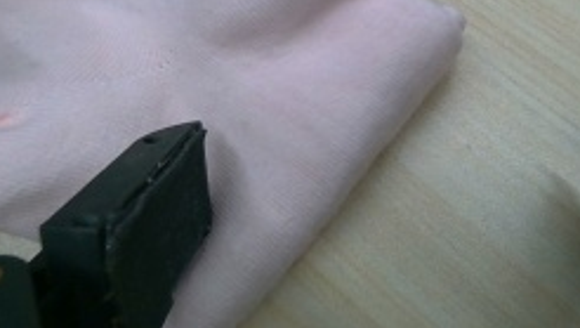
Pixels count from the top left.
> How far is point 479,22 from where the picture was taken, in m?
Seen from the camera, point 479,22 lies at a depth of 0.117 m.
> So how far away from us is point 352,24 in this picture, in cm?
The depth of point 352,24 is 9.0 cm.
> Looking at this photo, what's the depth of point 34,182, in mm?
In camera coordinates, point 34,182 has a depth of 90 mm.
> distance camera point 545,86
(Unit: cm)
Relative to the camera, point 545,86 sits at a depth of 10.9 cm.
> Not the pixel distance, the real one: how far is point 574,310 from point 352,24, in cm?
The Euclidean distance from point 574,310 to point 352,24 measures 6.9 cm.
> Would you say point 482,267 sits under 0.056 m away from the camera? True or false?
False.
